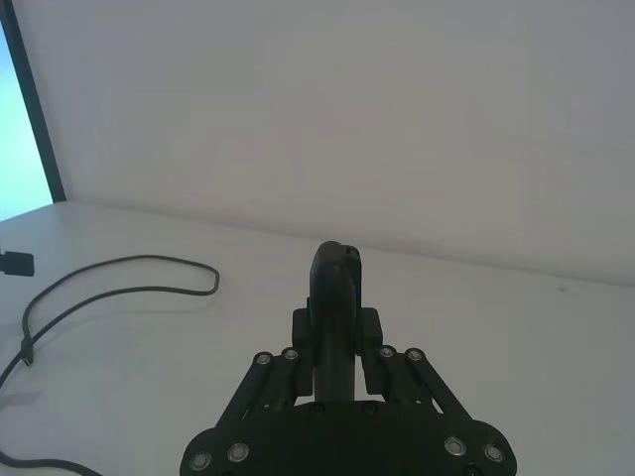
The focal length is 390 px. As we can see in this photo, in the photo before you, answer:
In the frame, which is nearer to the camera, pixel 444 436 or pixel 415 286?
pixel 444 436

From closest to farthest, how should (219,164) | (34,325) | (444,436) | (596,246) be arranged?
1. (444,436)
2. (34,325)
3. (596,246)
4. (219,164)

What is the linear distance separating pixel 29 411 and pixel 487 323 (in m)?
0.431

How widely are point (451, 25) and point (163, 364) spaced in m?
0.475

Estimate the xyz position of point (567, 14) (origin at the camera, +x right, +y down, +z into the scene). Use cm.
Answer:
(26.2, -23.5, 40.8)

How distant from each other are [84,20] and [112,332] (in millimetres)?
499

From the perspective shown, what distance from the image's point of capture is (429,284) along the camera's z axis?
1.612 feet

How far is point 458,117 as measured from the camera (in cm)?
48.2

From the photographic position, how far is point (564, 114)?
44.5 centimetres

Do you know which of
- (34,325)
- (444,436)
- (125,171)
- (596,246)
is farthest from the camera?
(125,171)

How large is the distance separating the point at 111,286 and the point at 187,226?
18.7 centimetres

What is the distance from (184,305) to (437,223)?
348mm

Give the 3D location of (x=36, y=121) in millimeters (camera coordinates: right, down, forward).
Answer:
(-517, -213, 711)

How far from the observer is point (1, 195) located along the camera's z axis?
0.817 metres

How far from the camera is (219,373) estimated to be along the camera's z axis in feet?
1.151

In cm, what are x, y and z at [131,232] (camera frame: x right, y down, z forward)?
(-29.7, -0.7, 62.3)

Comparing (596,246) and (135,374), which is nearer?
(135,374)

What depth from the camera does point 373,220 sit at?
576 millimetres

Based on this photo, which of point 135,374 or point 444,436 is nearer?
point 444,436

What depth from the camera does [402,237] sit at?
0.573 m

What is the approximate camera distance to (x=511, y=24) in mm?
426

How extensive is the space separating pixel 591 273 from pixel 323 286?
1.648 feet

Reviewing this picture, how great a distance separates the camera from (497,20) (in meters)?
0.429
